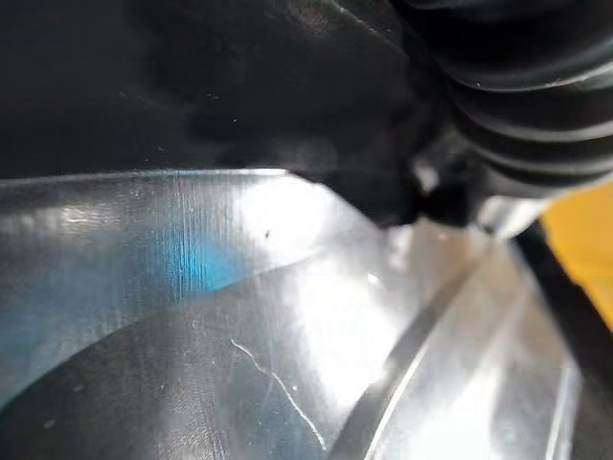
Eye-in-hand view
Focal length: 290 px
If I'm looking through this camera, how far away is the point at x=86, y=30?
A) 65 mm
B) 17 mm
C) 9 mm
D) 33 mm
A)
Find the distance between the point at x=351, y=172 and the camera.
A) 119 mm
B) 208 mm
A)
The point at x=130, y=326 is how far from the camera?
A) 76 mm
B) 163 mm
C) 350 mm
A)
How much distance separates the camera from the point at x=83, y=219?
A) 73 mm
B) 38 mm
A)
Along the viewing direction, how far away is the point at x=221, y=92?
A) 168 mm
B) 82 mm
B)
